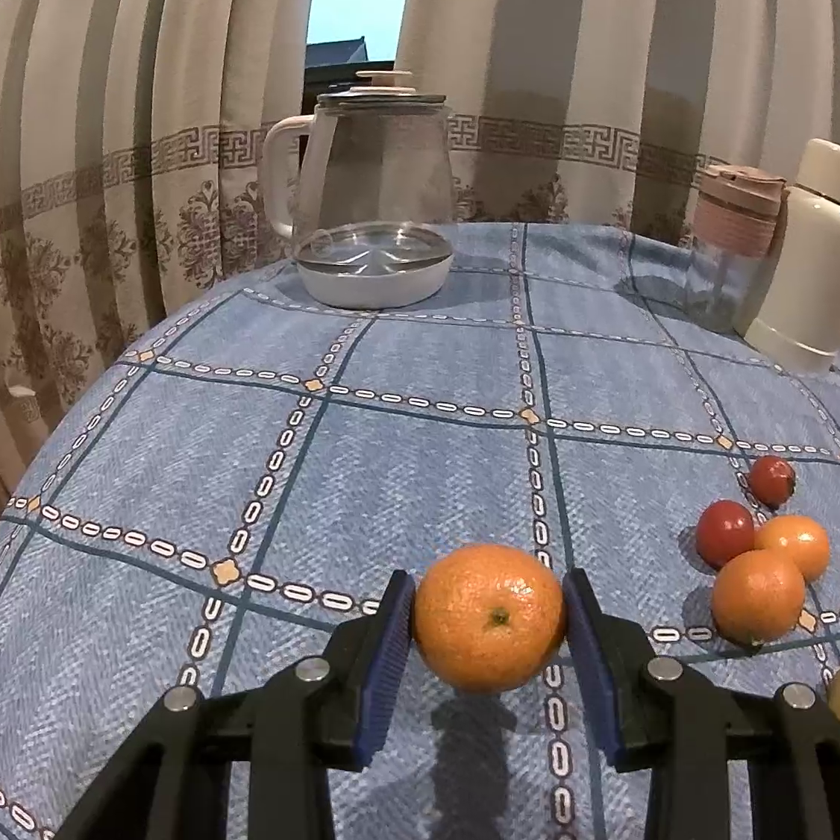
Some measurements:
* **distance from camera to the large orange at x=486, y=603:** 10cm
* **width of the large orange at x=486, y=603:** 4cm
* **estimated depth of the small orange fruit at x=756, y=603:** 14cm
